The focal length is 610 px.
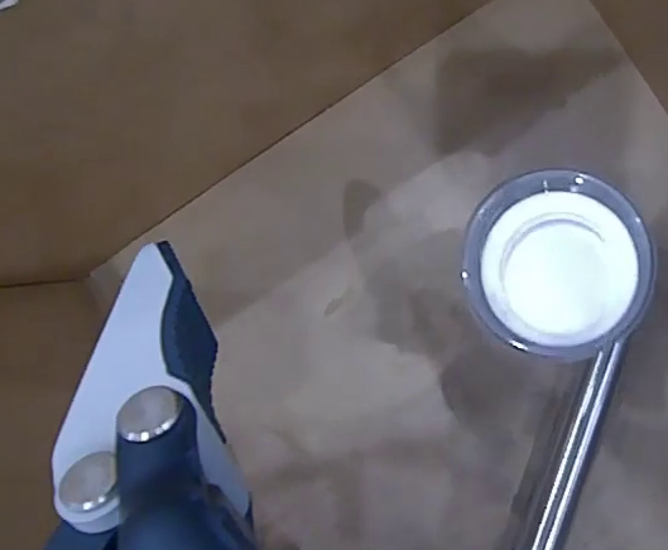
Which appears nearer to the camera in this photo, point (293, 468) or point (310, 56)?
point (310, 56)

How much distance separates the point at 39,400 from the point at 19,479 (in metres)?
0.025

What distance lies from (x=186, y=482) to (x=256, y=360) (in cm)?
15.8

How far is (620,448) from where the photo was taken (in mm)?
201

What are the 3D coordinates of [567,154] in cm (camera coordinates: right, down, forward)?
(7.8, -3.8, 19.7)

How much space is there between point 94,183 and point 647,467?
0.647 feet

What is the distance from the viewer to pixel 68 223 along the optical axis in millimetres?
215

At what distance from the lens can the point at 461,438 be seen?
0.220 metres

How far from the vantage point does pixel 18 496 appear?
20.0cm

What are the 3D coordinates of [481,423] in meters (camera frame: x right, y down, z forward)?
(0.051, 0.055, 0.217)

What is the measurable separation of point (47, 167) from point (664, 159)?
0.598ft

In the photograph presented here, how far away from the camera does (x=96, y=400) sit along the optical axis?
0.339ft

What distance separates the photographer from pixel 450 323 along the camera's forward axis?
0.218 m

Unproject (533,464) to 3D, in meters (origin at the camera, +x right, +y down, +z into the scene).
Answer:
(0.068, 0.069, 0.212)

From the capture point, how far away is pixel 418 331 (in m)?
0.222

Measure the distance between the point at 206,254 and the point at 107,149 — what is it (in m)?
0.070

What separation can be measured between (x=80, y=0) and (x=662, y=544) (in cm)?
22.8

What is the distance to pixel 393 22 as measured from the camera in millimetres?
185

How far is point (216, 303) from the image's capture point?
0.247 metres
